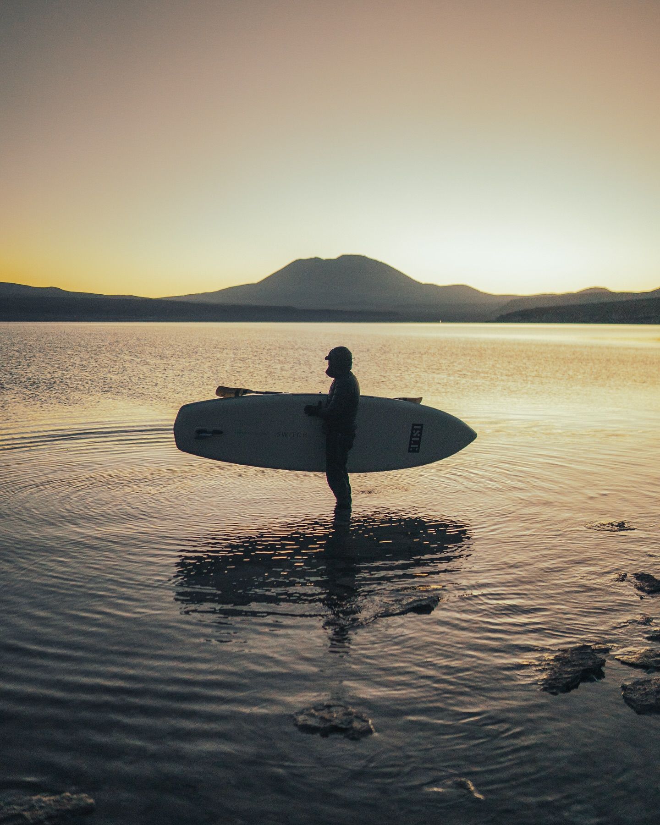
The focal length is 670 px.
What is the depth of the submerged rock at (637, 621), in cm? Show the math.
Edge pixels: (618, 623), (653, 620)
Physical size ~ 33.8 cm
Size in the image = sqrt((653 - 618)**2 + (623 - 620)**2) = 35 px
Depth = focal length * physical size / size in the image = 670 * 33.8 / 35 = 647.0 cm
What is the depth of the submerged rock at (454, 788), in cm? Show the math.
Edge pixels: (424, 788), (484, 797)
Physical size ~ 37.2 cm
Size in the image = sqrt((484 - 424)**2 + (797 - 788)**2) = 61 px
Depth = focal length * physical size / size in the image = 670 * 37.2 / 61 = 408.6 cm
